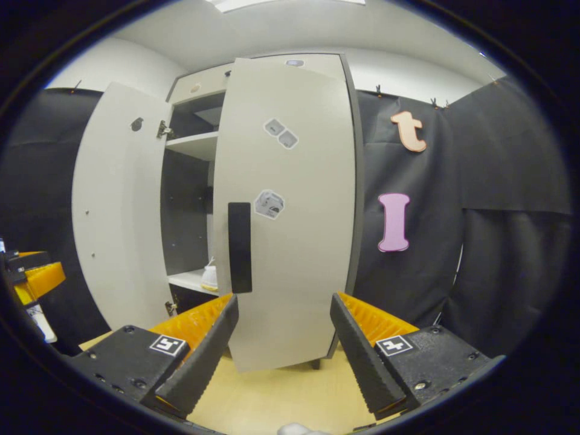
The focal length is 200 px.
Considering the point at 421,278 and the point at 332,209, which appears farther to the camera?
the point at 421,278

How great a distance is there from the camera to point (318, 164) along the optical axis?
342 millimetres

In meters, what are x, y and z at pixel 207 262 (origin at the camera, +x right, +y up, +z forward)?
(-0.339, -0.210, 0.727)

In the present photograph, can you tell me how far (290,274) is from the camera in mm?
343

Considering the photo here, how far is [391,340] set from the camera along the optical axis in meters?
0.07

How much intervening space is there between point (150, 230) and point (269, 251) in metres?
0.35

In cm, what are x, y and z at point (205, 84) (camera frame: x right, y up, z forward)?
(-24.1, 45.1, 39.8)

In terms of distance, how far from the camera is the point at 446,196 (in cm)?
77.4

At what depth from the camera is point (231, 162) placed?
0.29 m

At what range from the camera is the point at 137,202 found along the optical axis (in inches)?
14.47

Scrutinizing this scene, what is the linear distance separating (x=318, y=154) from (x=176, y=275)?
0.56 metres

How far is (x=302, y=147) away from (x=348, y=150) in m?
0.10

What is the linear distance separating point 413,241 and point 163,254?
106.5 cm

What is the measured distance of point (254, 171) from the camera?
11.92 inches

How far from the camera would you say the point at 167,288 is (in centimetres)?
45.6

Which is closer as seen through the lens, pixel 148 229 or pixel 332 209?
pixel 332 209

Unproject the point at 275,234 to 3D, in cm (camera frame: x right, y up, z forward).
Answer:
(-2.4, -3.2, 32.7)

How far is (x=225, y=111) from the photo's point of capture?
269mm

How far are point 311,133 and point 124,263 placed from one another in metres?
0.52

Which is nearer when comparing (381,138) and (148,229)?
(148,229)

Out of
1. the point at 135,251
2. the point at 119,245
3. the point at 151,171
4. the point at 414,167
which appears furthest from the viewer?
the point at 414,167

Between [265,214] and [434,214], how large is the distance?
0.93 meters

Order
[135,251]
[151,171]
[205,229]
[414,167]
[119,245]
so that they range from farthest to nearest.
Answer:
[414,167] → [205,229] → [151,171] → [135,251] → [119,245]
